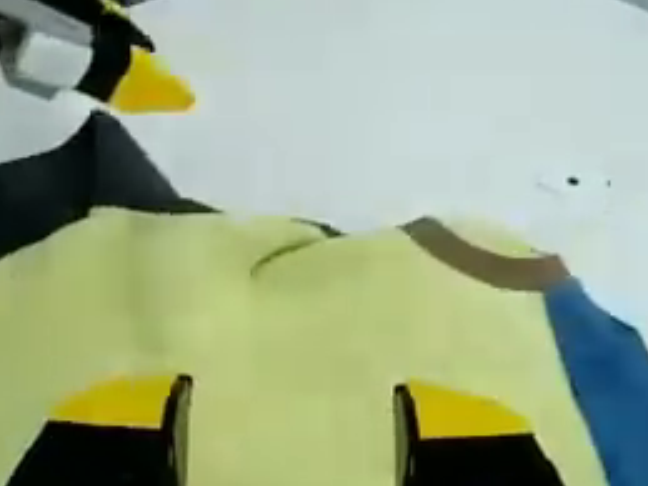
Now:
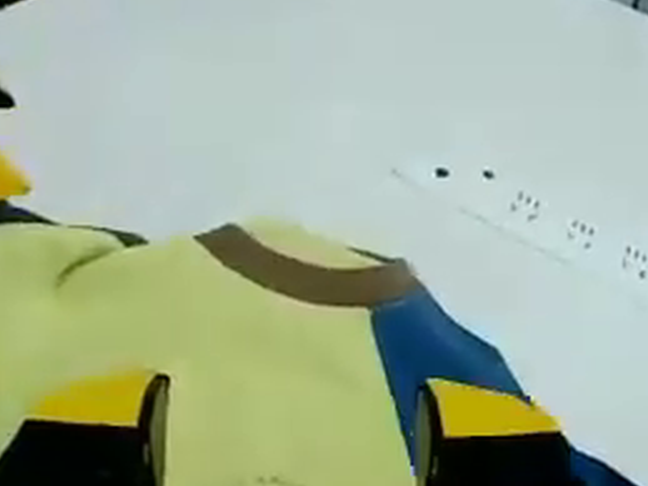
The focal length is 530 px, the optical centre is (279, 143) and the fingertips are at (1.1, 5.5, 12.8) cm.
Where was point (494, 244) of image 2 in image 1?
[622, 243]
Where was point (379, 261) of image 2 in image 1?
[540, 254]
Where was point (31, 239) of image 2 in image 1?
[220, 228]
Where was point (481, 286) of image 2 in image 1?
[617, 279]
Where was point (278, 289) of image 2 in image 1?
[473, 275]
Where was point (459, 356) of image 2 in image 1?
[609, 339]
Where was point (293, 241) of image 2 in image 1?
[482, 233]
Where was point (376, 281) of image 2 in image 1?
[542, 270]
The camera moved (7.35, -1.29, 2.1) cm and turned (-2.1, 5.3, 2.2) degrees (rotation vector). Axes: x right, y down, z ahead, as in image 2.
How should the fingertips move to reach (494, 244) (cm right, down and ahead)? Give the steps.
Match in image 1: (622, 243)
Lens distortion: too large to triangulate
Depth ≈ 28.8 cm
Right of the camera ≈ 12.5 cm
Down from the camera ≈ 5.9 cm
Offset = (right, down, depth) - fingertips = (12.5, 5.9, 28.8) - (1.1, 5.5, 12.8) = (11.4, 0.4, 16.0) cm
Between the fingers? no
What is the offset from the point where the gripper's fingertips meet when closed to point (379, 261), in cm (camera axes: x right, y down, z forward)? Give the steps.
Match in image 1: (540, 254)
Lens distortion: too large to triangulate
Depth ≈ 25.8 cm
Right of the camera ≈ 5.0 cm
Down from the camera ≈ 5.9 cm
Offset = (right, down, depth) - fingertips = (5.0, 5.9, 25.8) - (1.1, 5.5, 12.8) = (3.9, 0.4, 13.0) cm
Between the fingers? no
